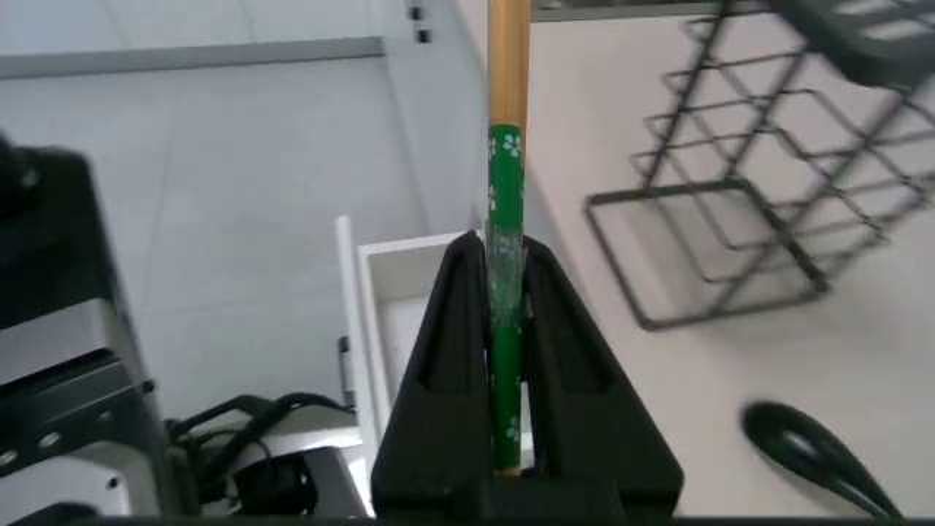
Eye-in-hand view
> distance camera the spoon
A rough figure will do.
10 inches.
> For my lab report, what is the width of the spoon? A rough figure will do.
1 inch.
> Distance of the spoon relative to the rack? A rough figure will do.
9 inches.
